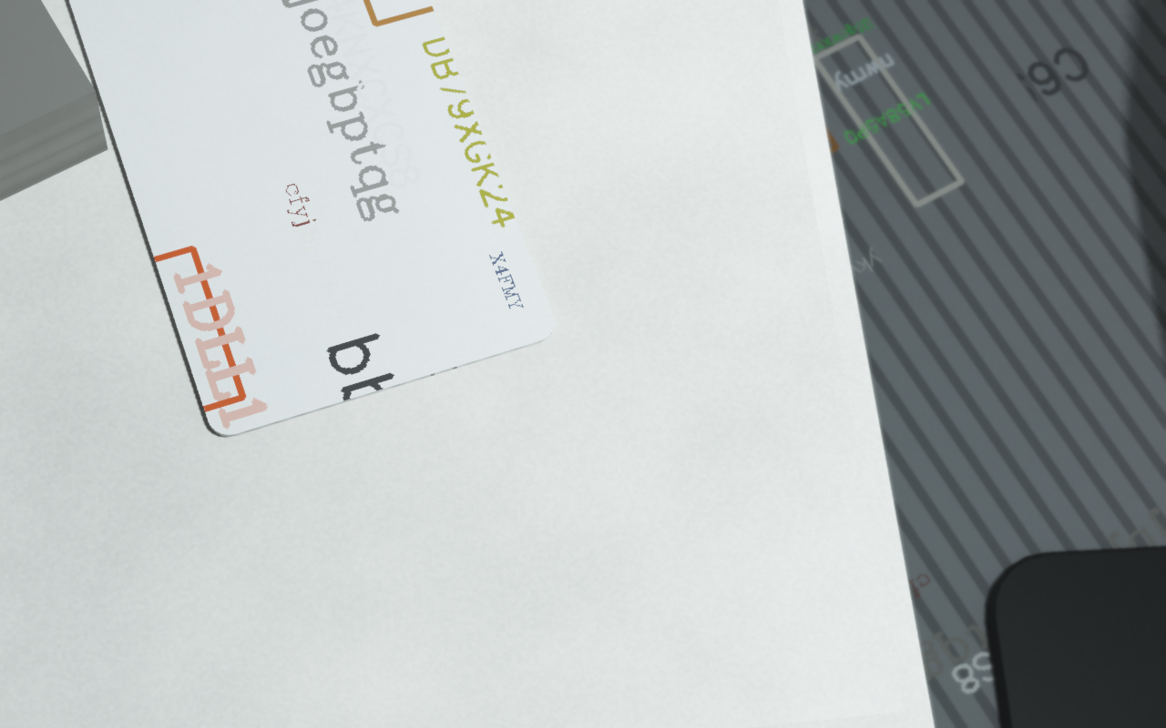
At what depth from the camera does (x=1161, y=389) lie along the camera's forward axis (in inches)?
38.40

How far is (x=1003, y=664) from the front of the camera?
0.915 m

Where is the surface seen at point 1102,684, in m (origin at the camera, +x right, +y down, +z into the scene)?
(0.194, 0.120, 0.915)

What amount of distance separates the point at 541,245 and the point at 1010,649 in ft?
1.904

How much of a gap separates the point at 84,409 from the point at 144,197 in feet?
0.116

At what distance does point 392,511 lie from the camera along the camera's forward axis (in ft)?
1.174

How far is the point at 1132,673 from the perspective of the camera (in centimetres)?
91.8

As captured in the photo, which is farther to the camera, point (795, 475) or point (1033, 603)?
point (1033, 603)

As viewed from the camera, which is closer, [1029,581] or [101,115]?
[101,115]

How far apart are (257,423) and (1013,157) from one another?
0.695 meters

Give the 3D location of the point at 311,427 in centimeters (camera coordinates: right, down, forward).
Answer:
(-4.0, 0.9, 36.2)

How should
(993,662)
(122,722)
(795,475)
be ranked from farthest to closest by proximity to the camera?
(993,662), (795,475), (122,722)

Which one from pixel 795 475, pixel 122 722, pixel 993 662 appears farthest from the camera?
pixel 993 662

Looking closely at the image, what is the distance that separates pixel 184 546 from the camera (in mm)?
353

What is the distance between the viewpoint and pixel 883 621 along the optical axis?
14.06 inches

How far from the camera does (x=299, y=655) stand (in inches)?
13.72

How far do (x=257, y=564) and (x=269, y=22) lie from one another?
8.9 centimetres

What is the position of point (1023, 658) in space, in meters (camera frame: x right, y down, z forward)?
(0.165, 0.110, 0.917)

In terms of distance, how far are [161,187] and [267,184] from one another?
1.6 centimetres

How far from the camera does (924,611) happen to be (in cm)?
93.2

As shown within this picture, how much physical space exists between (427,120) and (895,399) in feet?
1.979

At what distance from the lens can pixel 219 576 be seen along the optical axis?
35.2 centimetres
